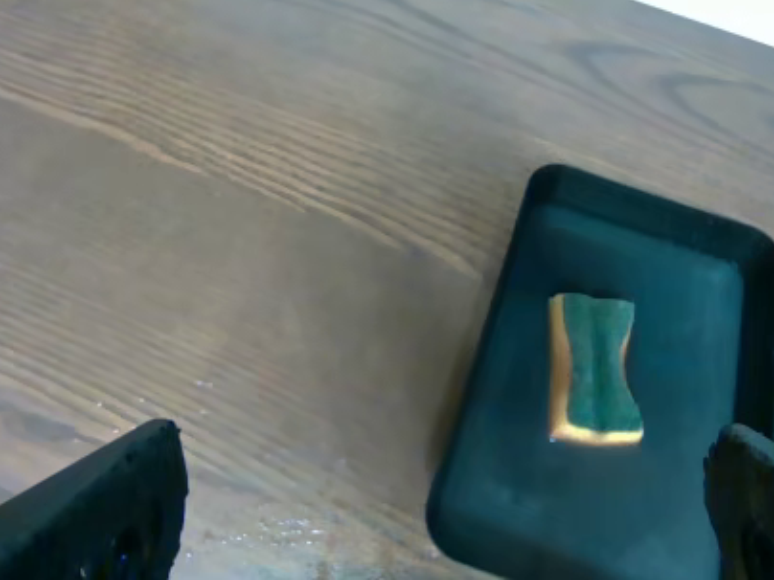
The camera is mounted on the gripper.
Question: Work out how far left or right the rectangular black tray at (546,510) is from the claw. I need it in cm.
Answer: 5.9 cm to the right

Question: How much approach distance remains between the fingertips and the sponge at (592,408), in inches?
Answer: ~8.7 in

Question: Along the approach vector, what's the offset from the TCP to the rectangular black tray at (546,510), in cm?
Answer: ~19.0 cm

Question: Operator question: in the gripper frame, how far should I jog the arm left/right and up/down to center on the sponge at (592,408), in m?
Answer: 0.087 m to the right; 0.186 m down

